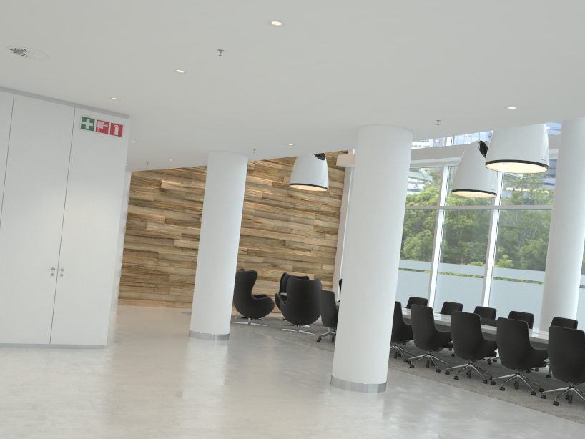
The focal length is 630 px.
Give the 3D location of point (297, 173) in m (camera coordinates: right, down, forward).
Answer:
(0.10, -0.99, 13.86)

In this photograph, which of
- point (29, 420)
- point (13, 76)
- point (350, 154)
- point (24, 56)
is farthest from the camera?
point (350, 154)

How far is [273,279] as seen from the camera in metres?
17.0

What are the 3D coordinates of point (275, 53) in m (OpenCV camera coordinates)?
(-0.14, -1.36, 5.35)

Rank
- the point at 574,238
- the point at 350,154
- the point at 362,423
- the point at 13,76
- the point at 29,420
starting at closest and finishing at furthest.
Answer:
the point at 29,420 → the point at 362,423 → the point at 13,76 → the point at 574,238 → the point at 350,154

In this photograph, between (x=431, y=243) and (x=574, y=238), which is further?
(x=431, y=243)

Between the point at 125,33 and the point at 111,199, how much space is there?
11.5 feet

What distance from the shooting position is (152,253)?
49.9ft

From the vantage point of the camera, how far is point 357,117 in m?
7.21

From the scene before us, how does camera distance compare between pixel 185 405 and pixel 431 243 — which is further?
pixel 431 243

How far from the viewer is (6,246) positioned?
7.74 m

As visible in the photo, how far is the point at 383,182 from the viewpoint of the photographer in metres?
7.34

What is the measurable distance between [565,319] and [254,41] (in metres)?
7.76

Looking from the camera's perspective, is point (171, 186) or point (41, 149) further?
point (171, 186)

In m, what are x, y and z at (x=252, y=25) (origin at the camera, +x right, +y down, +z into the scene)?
(-0.29, -1.42, 4.79)

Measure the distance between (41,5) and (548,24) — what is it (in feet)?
11.8

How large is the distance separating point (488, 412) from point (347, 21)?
451cm

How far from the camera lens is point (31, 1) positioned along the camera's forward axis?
4.86 meters

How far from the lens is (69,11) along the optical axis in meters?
4.97

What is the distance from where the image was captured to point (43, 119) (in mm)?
7986

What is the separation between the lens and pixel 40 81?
7.27m

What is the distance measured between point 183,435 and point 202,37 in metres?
3.12

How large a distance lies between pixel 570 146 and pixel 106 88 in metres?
8.97
